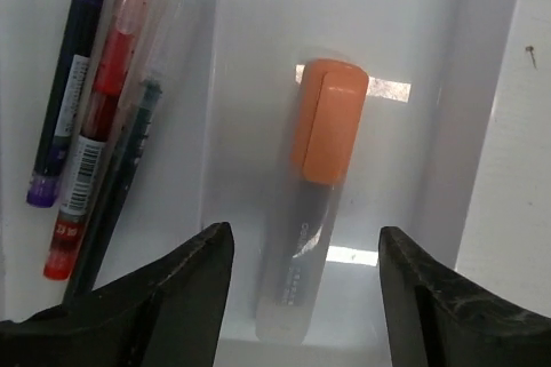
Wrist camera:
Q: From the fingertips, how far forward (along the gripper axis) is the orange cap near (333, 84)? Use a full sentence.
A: The orange cap near (333, 84) lies ahead of the gripper tips, along the gripper axis, by 48 millimeters.
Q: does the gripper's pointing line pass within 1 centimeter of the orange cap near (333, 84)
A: No.
